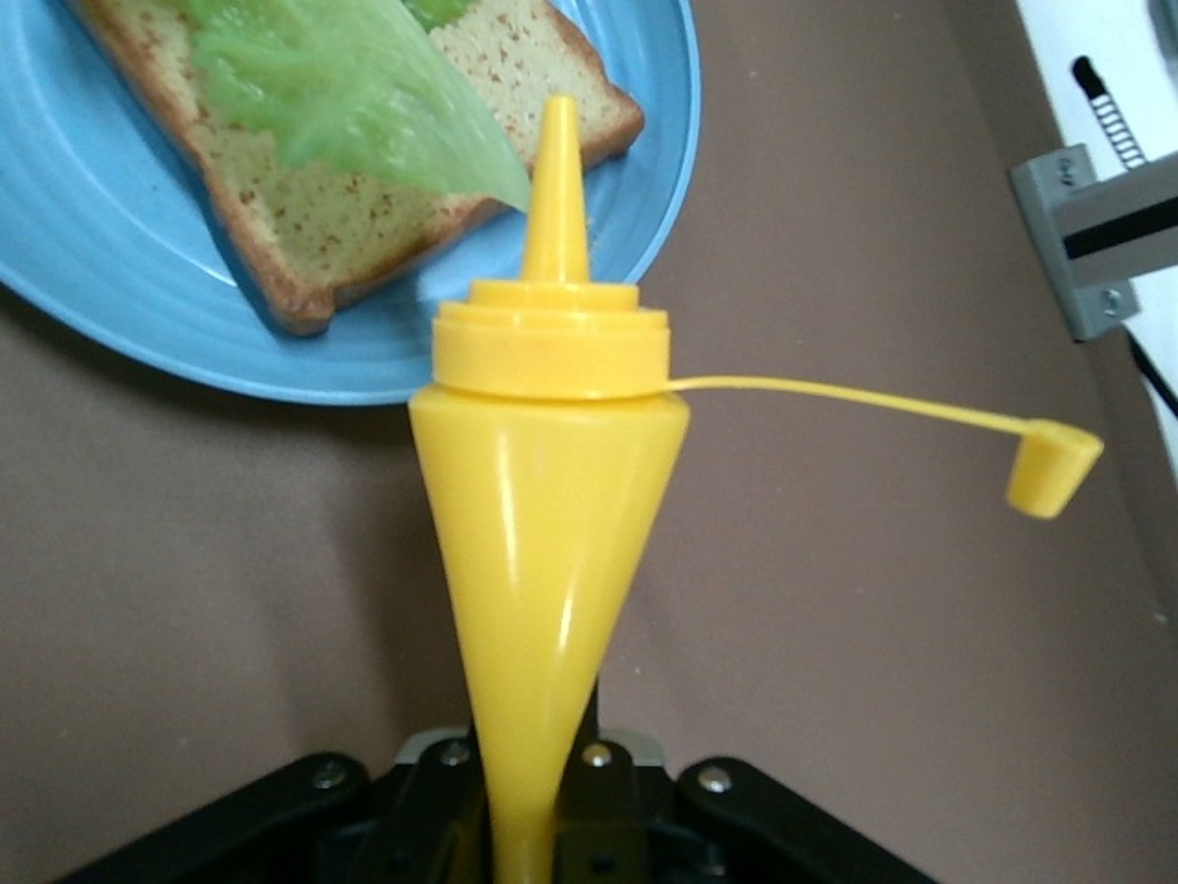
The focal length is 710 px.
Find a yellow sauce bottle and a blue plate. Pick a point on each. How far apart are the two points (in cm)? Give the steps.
Yellow sauce bottle: at (549, 428), depth ≈ 9.3 cm
Blue plate: at (107, 247), depth ≈ 16.1 cm
Offset in the image plane ≈ 11.4 cm
Depth offset = 16.1 - 9.3 = 6.8 cm
Straight-line distance = sqrt(offset in the image plane^2 + depth offset^2) = sqrt(11.4^2 + 6.8^2) = 13.3 cm
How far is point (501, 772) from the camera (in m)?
0.112
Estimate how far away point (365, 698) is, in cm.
18.4
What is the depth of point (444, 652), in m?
0.193
